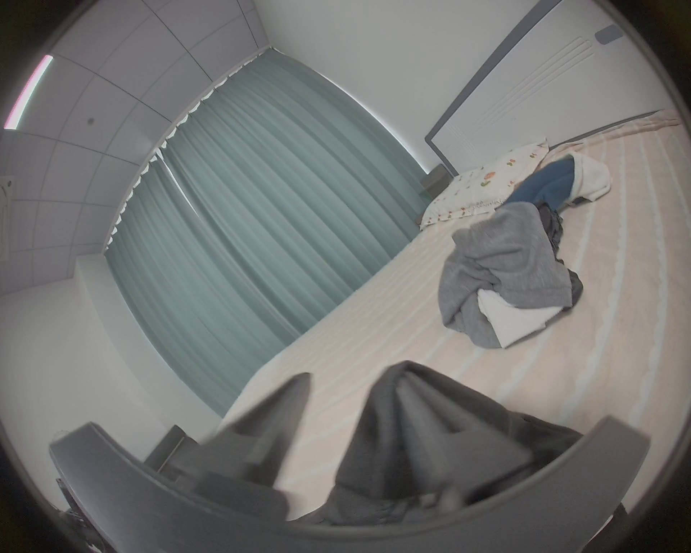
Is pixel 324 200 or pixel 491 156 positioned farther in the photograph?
pixel 324 200

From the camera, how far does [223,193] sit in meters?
1.341

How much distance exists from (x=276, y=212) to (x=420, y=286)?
4.096ft

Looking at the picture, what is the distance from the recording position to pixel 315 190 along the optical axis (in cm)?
135.8

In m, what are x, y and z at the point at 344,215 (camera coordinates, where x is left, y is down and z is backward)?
(-0.002, -0.474, -1.390)

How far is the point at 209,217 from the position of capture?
136.9cm

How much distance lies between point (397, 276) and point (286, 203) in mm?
1066

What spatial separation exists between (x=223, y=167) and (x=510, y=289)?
195.2 cm

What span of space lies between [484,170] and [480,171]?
3.30 inches

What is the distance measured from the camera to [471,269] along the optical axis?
27.0cm

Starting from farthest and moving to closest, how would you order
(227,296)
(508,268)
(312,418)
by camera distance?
(227,296) > (312,418) > (508,268)

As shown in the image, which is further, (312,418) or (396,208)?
(396,208)

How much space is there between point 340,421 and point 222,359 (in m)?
1.833

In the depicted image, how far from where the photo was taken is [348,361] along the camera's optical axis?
19.28 inches

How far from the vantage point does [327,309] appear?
149.3 centimetres

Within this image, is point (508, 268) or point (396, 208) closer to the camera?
point (508, 268)

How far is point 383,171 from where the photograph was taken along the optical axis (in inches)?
54.05

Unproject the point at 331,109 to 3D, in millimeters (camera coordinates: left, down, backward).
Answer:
(115, -1434, -1267)

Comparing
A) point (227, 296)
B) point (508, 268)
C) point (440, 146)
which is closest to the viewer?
point (508, 268)

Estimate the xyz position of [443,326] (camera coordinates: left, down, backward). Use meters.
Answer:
(-0.193, 0.096, -0.333)

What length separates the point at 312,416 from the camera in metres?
0.370

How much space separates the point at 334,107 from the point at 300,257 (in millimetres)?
1342

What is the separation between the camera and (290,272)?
4.744 feet
